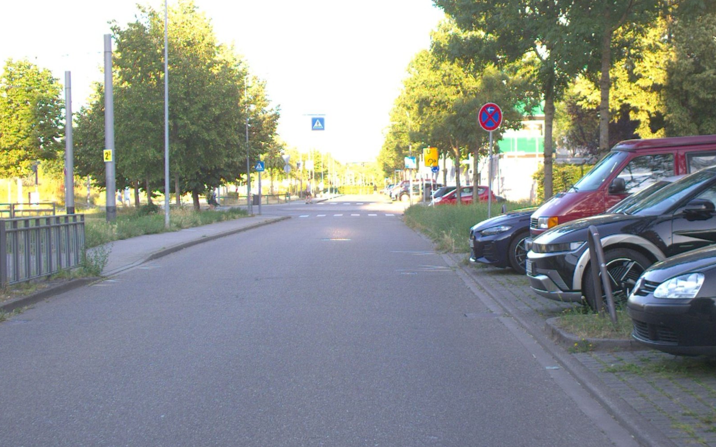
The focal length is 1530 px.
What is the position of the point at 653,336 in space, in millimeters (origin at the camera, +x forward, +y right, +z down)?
(11747, 2261, 860)

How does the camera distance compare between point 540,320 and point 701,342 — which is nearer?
point 701,342

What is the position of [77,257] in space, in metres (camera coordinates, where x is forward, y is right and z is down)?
(23.60, -4.32, 0.52)

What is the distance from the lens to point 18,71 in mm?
79805

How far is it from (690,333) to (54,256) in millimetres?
12813

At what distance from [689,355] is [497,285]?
1070 centimetres

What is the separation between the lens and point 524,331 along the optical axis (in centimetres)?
1552

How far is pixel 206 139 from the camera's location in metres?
61.7

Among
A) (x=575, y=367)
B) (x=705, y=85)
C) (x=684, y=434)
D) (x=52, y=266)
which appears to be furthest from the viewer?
(x=705, y=85)

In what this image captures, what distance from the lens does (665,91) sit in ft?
204

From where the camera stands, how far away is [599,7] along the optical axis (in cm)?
2682

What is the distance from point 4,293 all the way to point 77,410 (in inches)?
381

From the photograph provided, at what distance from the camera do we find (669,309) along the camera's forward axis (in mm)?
10983

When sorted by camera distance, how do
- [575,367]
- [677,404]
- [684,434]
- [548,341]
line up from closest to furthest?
[684,434] → [677,404] → [575,367] → [548,341]

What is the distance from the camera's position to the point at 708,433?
9000 mm

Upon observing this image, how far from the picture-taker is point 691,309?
433 inches

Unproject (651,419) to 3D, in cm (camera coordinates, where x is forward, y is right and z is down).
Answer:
(966, 185, 123)

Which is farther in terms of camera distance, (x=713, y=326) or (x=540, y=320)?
(x=540, y=320)

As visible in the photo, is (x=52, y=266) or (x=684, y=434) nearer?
(x=684, y=434)

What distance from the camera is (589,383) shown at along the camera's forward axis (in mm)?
11657

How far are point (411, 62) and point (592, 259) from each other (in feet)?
183

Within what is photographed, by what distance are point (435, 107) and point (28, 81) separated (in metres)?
22.3

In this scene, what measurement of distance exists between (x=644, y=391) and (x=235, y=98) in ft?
165
